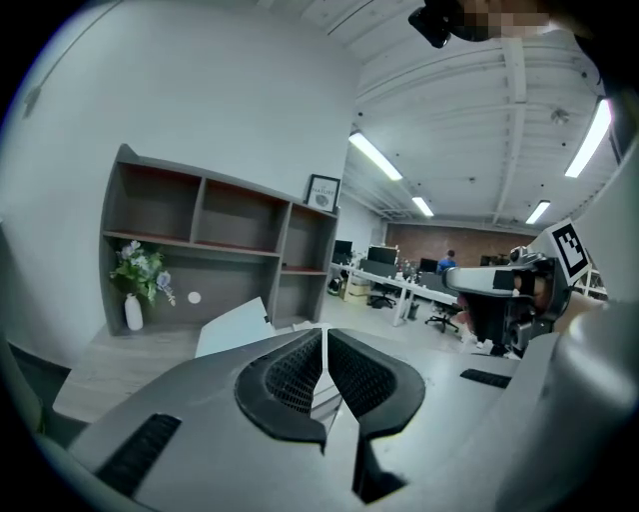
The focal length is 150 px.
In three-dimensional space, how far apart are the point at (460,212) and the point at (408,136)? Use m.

3.43 m

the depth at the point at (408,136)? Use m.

1.68 m

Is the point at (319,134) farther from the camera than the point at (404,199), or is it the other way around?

The point at (404,199)

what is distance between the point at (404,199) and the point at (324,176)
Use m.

4.01 m

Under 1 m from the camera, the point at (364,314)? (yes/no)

No

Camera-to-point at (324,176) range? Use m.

0.73 m

